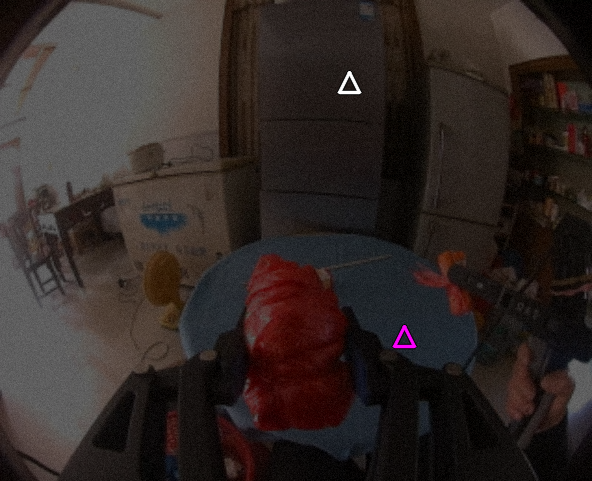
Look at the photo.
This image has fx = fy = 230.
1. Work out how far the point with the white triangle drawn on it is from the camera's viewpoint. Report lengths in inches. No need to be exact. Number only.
29
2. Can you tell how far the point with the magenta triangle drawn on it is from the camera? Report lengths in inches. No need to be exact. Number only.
19
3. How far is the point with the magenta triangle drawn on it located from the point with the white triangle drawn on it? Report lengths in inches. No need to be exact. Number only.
38
